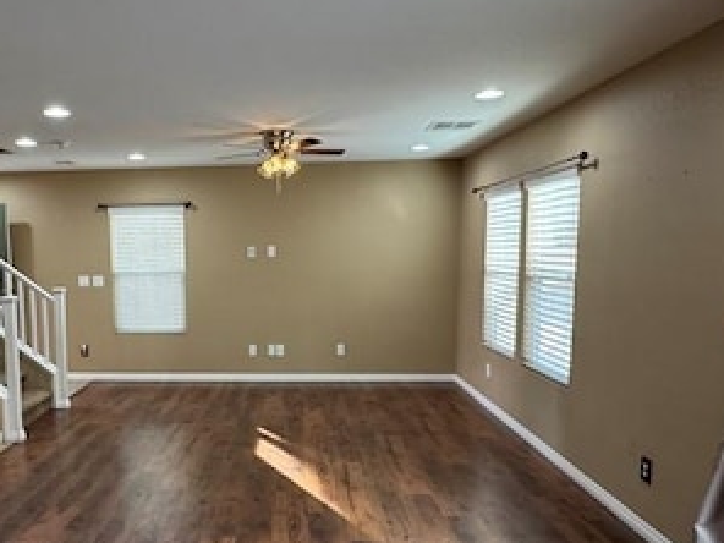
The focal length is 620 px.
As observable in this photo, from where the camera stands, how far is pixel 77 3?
2.23 metres

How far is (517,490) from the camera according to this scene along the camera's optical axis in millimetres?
3994

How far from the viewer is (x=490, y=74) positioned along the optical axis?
12.0ft

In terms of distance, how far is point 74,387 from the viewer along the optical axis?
20.7 ft

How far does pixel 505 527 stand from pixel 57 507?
2.52 metres

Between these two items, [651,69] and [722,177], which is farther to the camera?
[651,69]

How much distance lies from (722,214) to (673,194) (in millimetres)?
375

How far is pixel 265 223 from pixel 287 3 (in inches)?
182

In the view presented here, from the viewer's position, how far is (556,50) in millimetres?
3319

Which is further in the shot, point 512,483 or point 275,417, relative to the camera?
point 275,417

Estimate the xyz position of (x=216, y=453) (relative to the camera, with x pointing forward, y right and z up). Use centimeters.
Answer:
(437, -111, -136)

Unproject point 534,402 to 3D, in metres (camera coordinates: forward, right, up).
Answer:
(4.98, 1.22, -1.02)

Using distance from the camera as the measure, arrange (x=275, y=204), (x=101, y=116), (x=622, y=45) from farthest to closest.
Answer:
(x=275, y=204)
(x=101, y=116)
(x=622, y=45)

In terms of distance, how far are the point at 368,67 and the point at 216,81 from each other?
818 mm

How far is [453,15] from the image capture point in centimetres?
271

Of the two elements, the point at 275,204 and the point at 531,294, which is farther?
the point at 275,204

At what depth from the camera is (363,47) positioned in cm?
303

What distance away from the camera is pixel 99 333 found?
268 inches

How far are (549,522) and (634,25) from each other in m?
2.46

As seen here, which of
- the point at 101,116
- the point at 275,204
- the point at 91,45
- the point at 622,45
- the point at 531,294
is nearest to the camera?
the point at 91,45

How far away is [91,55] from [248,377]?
476cm

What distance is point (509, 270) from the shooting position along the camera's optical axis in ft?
18.5

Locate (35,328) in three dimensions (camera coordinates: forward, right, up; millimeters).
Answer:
(5617, -3281, -573)
